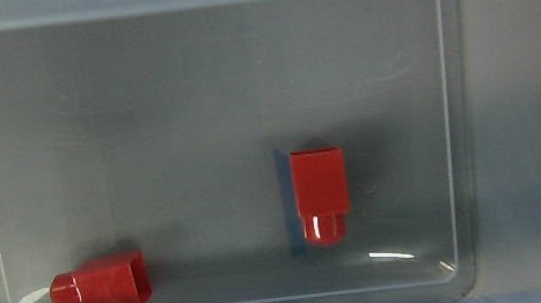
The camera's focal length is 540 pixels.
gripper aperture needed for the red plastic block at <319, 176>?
31mm

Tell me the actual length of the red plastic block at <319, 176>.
56mm

